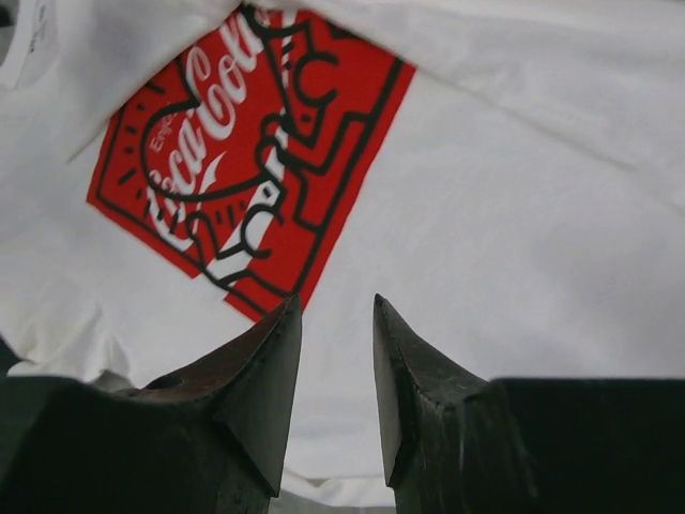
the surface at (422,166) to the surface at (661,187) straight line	0.131 meters.
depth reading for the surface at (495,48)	0.249 meters.
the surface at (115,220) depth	0.393 meters.
